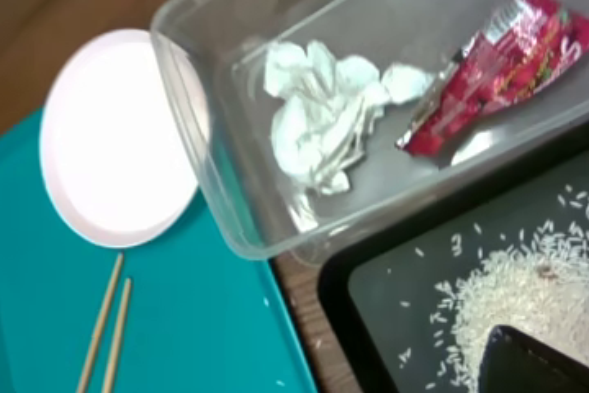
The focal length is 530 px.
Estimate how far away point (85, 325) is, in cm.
47.1
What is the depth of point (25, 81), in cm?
56.9
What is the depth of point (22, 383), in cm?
49.3
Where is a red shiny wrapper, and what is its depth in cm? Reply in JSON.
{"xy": [498, 72], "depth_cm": 33.6}
